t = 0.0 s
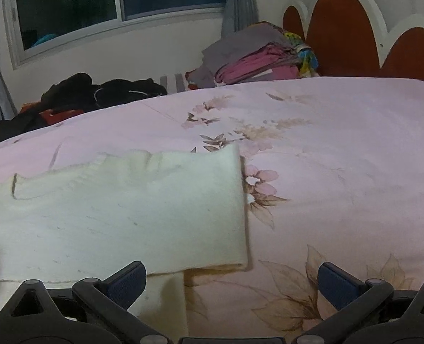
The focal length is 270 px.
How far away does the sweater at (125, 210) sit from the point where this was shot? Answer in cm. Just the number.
24.6

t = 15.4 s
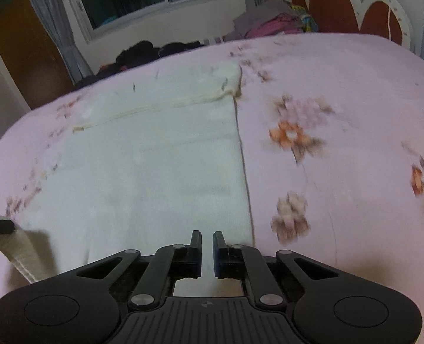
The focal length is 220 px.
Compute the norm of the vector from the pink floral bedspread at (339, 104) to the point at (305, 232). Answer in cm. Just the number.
25.8

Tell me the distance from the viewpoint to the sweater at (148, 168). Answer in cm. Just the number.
30.7

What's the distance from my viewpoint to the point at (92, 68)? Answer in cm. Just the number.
191.5

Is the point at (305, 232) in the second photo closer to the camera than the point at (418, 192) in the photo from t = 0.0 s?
Yes.

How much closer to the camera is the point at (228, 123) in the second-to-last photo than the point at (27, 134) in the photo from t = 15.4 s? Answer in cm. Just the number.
20.4

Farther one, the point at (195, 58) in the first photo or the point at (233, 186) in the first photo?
point at (195, 58) in the first photo

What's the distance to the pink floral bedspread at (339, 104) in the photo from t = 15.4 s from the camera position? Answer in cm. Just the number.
32.7

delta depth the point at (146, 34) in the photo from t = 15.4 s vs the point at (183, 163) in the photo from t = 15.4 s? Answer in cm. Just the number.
148.4

